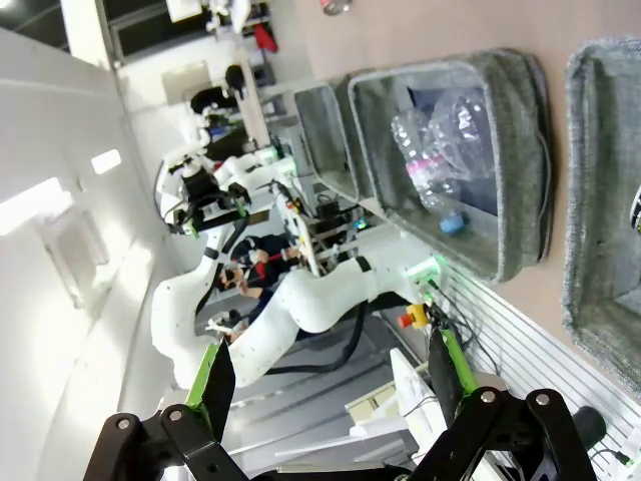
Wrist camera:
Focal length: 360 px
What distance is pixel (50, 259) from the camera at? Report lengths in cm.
It's roughly 223.2 centimetres from the lens.
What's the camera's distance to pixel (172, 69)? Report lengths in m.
5.447 metres, roughly.
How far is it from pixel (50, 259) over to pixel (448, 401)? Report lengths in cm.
Straight line: 294.7 centimetres.
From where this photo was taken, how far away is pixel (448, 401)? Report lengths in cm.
Approximately 10.9 centimetres.
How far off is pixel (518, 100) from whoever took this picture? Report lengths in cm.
26.1 centimetres, roughly.
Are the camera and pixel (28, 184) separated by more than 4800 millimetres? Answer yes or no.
No.
